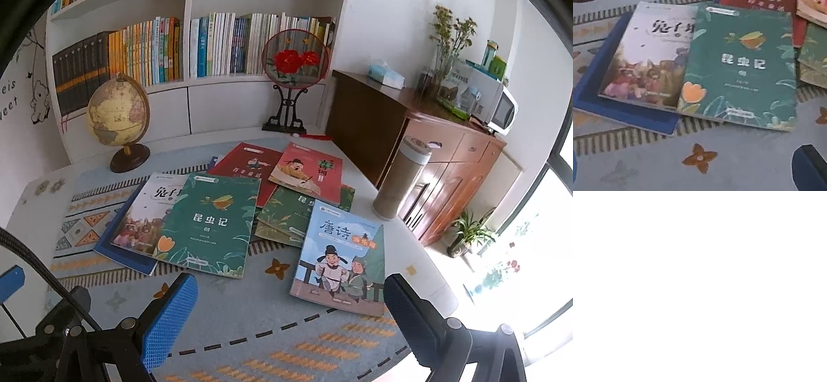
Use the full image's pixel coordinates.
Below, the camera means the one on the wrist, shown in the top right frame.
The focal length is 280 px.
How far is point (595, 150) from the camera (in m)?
0.347
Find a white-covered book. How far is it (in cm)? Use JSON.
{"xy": [646, 56], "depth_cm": 44.0}
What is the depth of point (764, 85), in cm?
39.7
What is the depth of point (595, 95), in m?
0.400
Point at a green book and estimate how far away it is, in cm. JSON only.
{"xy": [742, 68], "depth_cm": 41.4}
